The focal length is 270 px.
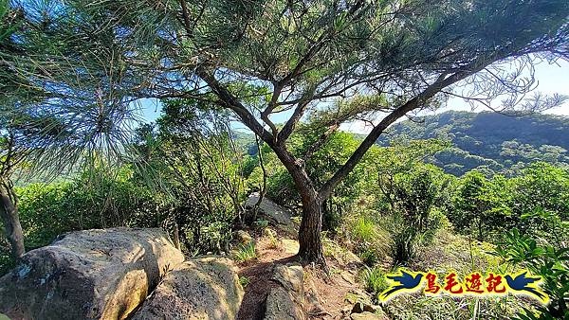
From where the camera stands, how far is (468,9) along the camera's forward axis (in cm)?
205

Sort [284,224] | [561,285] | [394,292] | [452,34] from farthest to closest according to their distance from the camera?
[284,224] > [394,292] > [452,34] > [561,285]

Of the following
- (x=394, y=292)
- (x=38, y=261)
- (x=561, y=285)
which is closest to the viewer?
(x=561, y=285)

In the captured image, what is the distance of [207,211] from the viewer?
3412 mm

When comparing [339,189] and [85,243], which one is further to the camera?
[339,189]

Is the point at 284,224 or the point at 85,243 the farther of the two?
the point at 284,224

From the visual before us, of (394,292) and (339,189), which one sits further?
(339,189)

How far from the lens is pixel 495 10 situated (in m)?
1.94

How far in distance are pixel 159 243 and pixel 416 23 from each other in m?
2.72

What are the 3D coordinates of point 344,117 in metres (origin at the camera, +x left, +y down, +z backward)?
(-0.81, -0.57, -3.69)

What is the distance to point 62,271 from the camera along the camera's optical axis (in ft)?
4.75

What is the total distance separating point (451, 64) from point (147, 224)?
370 centimetres

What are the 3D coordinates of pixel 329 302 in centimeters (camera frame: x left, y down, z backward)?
(-43, 136, -259)

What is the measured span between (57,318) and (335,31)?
2263 mm

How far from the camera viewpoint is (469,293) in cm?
217

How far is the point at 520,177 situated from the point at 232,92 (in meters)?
6.89

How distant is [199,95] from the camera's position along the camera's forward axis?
7.95ft

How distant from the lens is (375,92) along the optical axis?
305cm

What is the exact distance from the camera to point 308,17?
188 cm

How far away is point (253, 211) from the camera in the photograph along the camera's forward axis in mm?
4387

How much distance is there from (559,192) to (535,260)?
5533mm

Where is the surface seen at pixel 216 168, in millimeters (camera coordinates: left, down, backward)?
(849, 101, -3414)

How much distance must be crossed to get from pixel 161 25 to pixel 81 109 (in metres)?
0.61
